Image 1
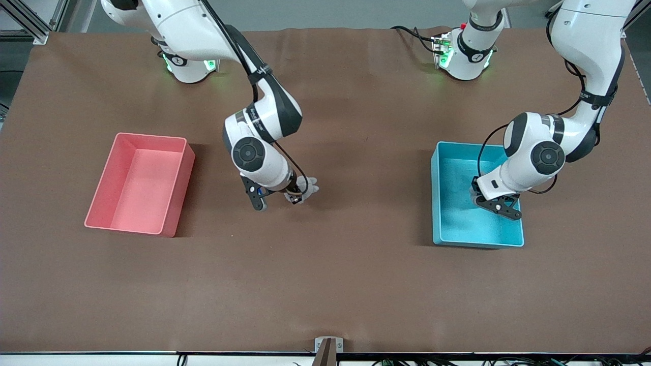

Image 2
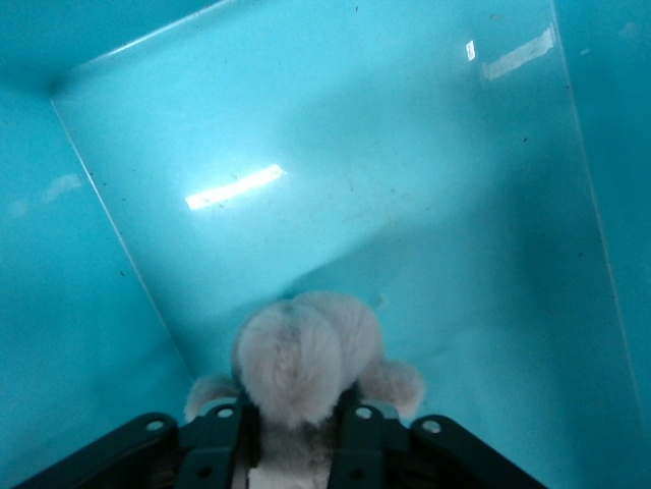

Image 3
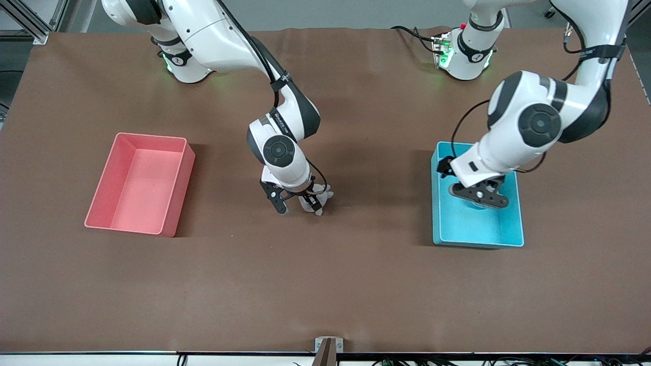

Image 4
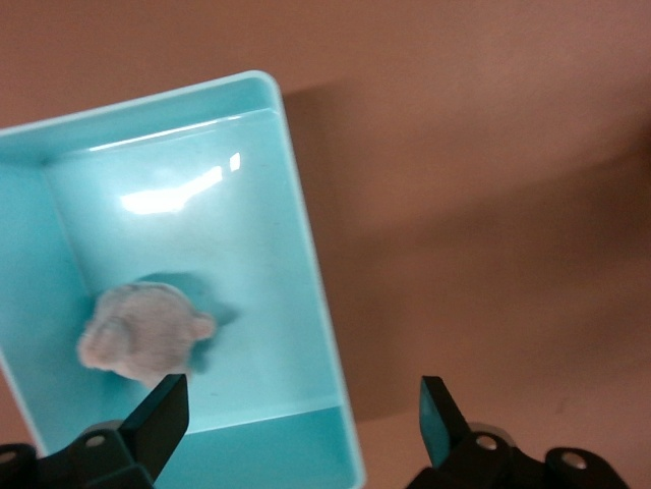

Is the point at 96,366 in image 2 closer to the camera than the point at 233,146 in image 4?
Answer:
Yes.
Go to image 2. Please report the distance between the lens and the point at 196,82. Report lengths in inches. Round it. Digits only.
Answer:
7
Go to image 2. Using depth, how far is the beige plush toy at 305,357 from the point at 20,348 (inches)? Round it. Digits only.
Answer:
4
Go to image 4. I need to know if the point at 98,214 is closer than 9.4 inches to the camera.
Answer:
No.
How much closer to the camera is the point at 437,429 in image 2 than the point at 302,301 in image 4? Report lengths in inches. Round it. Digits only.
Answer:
11
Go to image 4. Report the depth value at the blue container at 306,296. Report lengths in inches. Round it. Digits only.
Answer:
15
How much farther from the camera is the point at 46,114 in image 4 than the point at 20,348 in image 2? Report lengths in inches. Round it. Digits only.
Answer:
8
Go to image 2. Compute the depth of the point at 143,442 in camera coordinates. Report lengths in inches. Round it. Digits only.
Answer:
4
